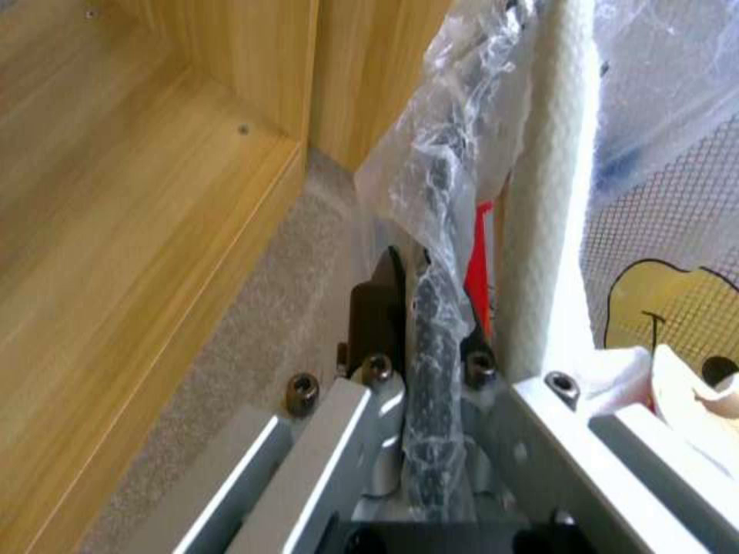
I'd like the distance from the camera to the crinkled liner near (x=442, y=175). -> 113 millimetres
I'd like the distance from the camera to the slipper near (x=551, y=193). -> 99 millimetres
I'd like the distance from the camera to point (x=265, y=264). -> 550 millimetres
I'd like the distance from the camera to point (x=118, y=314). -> 396 millimetres
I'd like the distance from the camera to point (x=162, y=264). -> 425 millimetres
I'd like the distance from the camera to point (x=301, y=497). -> 69 millimetres
